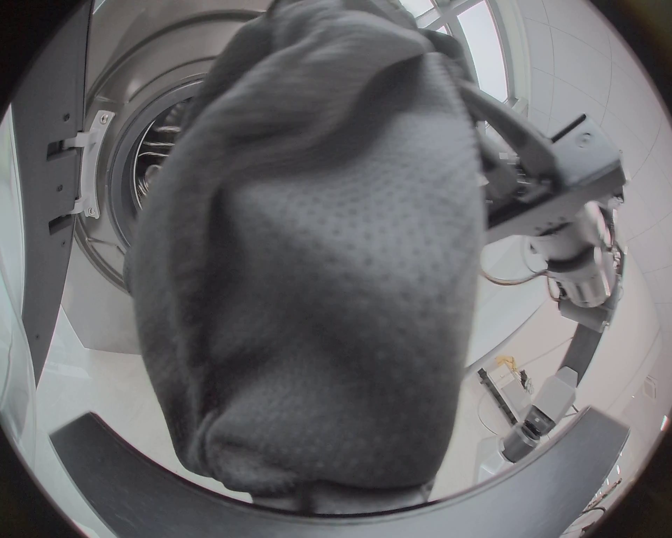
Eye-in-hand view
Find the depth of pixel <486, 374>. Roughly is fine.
about 1.6 m
